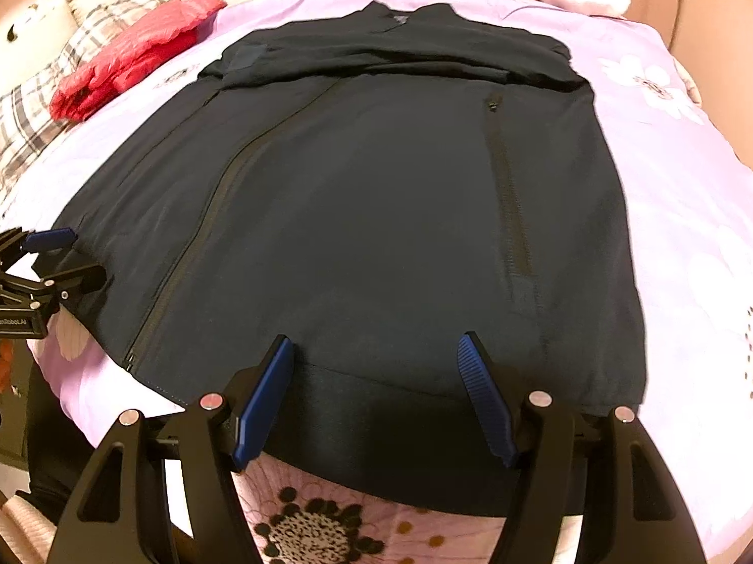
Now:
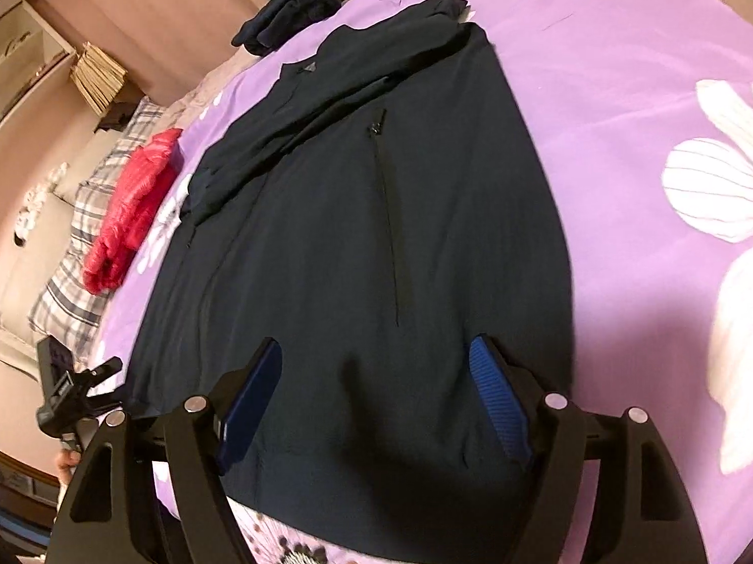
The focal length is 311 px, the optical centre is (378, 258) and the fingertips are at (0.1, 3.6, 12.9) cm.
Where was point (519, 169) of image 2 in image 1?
[612, 213]
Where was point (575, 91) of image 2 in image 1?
[651, 180]
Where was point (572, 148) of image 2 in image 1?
[647, 218]
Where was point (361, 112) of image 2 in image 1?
[477, 85]
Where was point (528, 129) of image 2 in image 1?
[622, 188]
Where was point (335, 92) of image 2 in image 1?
[456, 53]
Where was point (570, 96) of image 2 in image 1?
[648, 182]
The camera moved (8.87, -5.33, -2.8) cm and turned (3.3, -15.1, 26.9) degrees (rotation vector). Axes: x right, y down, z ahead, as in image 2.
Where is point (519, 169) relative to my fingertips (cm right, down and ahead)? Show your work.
Match in image 1: (612, 213)
Lens distortion: too large to triangulate
Estimated depth ≈ 14.3 cm
Right of the camera ≈ 7.2 cm
Down from the camera ≈ -4.5 cm
From the fingertips = (right, down, depth) − fingertips = (7.2, -4.5, 14.3) − (0.1, 3.6, 12.9) = (7.1, -8.1, 1.4) cm
Between the fingers? no
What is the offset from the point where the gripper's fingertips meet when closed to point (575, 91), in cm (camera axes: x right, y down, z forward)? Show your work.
Match in image 1: (651, 180)
Lens distortion: too large to triangulate
Estimated depth ≈ 15.9 cm
Right of the camera ≈ 13.5 cm
Down from the camera ≈ -11.5 cm
From the fingertips = (right, down, depth) − fingertips = (13.5, -11.5, 15.9) − (0.1, 3.6, 12.9) = (13.4, -15.1, 3.0) cm
Between the fingers? no
